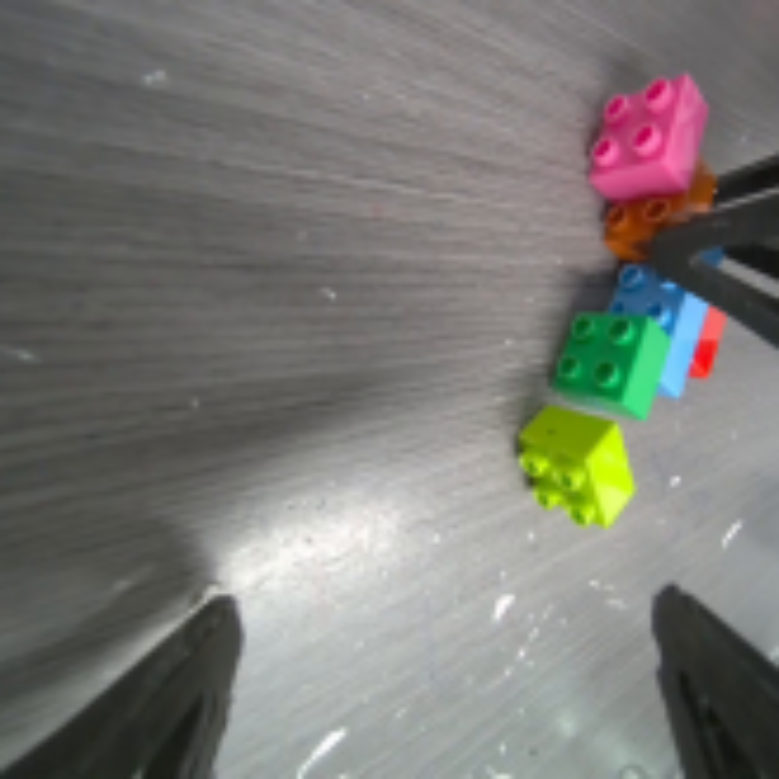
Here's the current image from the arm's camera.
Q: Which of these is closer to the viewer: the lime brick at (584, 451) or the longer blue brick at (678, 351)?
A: the lime brick
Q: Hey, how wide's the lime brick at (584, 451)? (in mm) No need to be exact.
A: 41 mm
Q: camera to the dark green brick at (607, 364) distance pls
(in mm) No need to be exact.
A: 153 mm
